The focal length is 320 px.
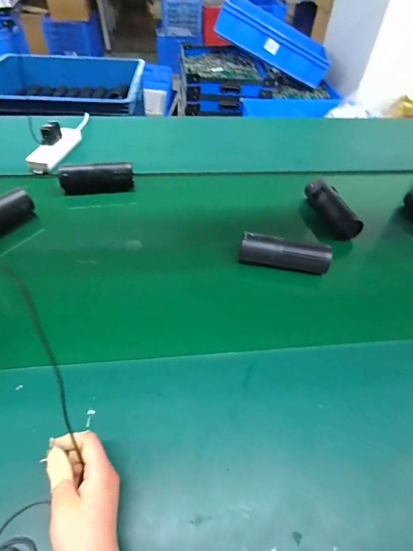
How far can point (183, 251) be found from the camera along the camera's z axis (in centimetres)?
84.1

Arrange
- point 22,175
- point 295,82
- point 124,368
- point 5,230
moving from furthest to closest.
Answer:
1. point 295,82
2. point 22,175
3. point 5,230
4. point 124,368

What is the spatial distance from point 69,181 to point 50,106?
0.595 meters

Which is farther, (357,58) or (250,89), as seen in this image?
(357,58)

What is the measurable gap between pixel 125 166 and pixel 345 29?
1.973m

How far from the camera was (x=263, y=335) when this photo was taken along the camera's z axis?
0.778m

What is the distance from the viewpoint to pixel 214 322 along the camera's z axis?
830 mm

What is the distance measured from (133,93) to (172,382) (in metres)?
1.124

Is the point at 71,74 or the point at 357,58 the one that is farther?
the point at 357,58

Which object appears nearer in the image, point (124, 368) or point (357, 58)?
point (124, 368)

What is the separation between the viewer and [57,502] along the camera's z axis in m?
0.284

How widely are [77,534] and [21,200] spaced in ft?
1.942

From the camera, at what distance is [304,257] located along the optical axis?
58.0 cm

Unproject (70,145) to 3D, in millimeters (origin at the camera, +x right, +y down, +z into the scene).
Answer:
(-361, -347, 851)

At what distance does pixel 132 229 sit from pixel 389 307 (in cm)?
69.8

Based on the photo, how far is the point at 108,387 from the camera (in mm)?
436

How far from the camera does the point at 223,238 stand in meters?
0.829

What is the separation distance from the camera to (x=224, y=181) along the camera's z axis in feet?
2.666

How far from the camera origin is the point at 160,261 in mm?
844

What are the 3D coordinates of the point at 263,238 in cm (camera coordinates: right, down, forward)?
(10.6, -6.8, 59.3)

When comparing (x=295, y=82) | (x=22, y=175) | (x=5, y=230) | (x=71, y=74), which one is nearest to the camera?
(x=5, y=230)

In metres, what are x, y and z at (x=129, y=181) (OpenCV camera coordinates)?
(-0.186, -0.228, 0.771)

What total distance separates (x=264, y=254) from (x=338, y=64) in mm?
2029
